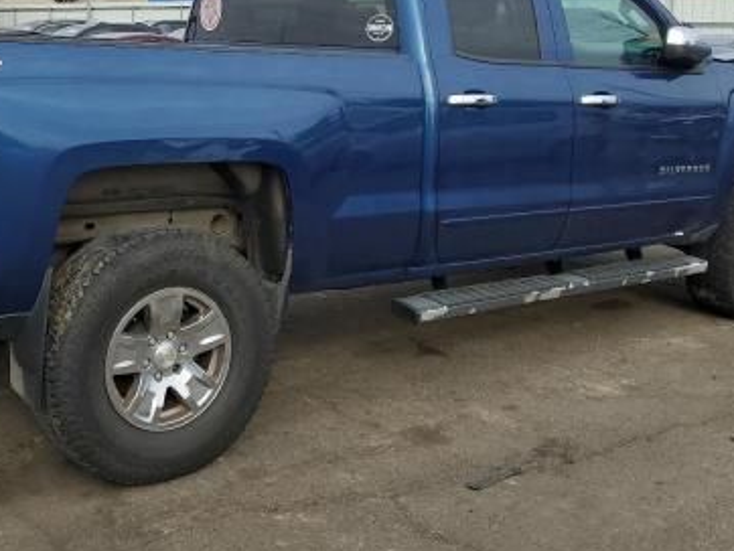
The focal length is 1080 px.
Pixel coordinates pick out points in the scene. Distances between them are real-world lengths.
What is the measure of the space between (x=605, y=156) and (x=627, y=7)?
32.5 inches

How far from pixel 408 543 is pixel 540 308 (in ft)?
10.3

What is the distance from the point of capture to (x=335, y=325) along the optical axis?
5.93 m

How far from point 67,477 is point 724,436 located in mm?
2587

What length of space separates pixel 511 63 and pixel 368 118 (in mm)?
899

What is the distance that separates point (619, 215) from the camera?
17.5 feet

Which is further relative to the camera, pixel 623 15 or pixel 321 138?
pixel 623 15

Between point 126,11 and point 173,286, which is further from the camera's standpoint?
point 126,11

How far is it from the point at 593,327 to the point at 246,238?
2.55 metres

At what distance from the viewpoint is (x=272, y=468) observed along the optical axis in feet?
13.2

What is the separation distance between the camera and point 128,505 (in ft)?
12.0

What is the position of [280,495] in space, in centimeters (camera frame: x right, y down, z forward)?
(-30, 76, 380)

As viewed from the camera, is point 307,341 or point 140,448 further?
point 307,341

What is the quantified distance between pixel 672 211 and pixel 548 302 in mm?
1162

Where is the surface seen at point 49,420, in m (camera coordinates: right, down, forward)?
(-1.04, 0.48, 3.51)

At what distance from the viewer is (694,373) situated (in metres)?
5.35

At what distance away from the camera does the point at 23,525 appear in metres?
3.49

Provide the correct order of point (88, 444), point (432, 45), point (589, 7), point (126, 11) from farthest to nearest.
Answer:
1. point (126, 11)
2. point (589, 7)
3. point (432, 45)
4. point (88, 444)

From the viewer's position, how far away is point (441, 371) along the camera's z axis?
521cm

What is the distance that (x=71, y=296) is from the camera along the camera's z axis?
3468mm

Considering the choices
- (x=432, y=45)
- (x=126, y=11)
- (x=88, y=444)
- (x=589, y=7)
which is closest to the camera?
(x=88, y=444)

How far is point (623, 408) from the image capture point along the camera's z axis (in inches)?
190

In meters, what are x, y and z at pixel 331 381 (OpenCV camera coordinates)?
(-0.17, 0.49, 5.01)
